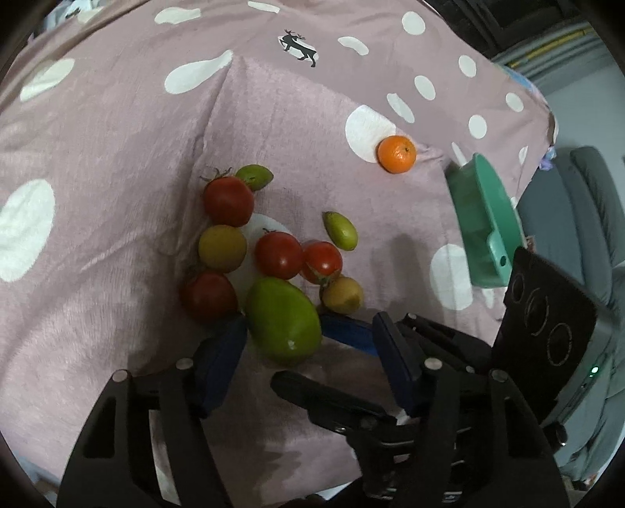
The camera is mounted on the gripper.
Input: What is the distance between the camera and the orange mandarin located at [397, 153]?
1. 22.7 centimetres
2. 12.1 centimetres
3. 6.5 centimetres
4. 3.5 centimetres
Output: 1
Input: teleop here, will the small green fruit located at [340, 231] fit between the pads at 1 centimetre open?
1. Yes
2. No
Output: 2
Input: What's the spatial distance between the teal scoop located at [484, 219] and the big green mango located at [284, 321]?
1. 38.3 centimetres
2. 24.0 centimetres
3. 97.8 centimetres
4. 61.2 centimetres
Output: 2
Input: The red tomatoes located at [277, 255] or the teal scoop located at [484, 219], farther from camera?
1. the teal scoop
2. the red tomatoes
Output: 1
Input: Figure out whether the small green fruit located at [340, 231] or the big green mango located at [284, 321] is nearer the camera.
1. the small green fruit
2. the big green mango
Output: 2
